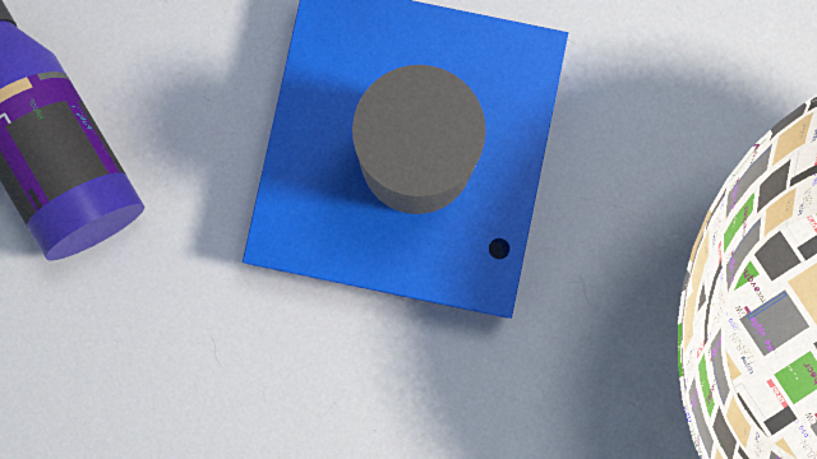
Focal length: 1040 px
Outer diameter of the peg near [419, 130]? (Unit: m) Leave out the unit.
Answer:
0.046
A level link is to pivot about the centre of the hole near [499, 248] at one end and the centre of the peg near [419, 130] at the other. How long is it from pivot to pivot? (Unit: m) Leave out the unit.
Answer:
0.050
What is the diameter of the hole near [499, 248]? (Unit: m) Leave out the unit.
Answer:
0.009
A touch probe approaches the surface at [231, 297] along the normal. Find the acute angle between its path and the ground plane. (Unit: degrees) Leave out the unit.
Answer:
90
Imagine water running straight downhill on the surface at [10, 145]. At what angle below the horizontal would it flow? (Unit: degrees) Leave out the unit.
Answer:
19
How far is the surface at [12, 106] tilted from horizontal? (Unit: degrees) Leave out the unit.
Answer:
4
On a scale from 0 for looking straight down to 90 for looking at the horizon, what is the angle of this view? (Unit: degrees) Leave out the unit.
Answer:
4
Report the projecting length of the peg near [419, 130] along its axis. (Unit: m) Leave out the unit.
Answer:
0.067
